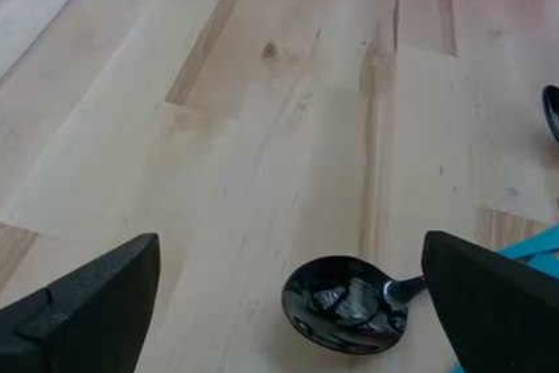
Prompt: Sideways adjustment for the blue handle @ <554, 240>?
Response: right 5.5 inches

Prompt: By how much should the gripper move forward to bring its tips level with the blue handle @ <554, 240>?
Response: 3.6 inches

Prompt: To aim straight at the black spoon @ <346, 307>, how far up or down in the gripper frame should the gripper travel?
Response: down 1.7 inches

